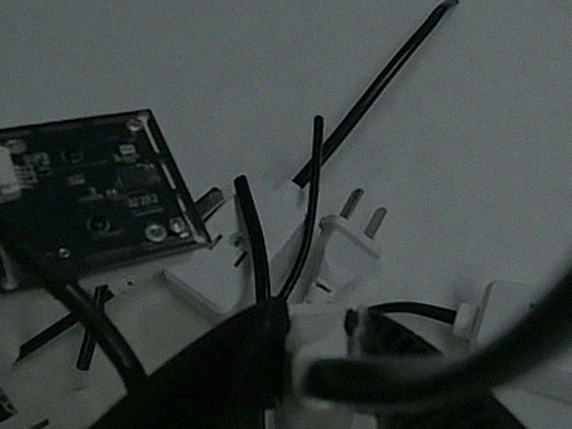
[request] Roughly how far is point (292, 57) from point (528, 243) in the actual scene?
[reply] Approximately 12.7 centimeters
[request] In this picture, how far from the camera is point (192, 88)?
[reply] Approximately 30.2 centimeters
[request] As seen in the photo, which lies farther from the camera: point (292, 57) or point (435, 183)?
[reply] Point (292, 57)
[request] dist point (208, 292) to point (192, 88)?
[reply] Approximately 10.8 centimeters
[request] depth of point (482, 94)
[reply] Approximately 27.6 centimeters
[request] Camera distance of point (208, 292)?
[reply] Approximately 23.1 centimeters
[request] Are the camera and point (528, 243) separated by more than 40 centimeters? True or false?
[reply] False
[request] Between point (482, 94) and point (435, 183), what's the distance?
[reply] Approximately 4.6 centimeters
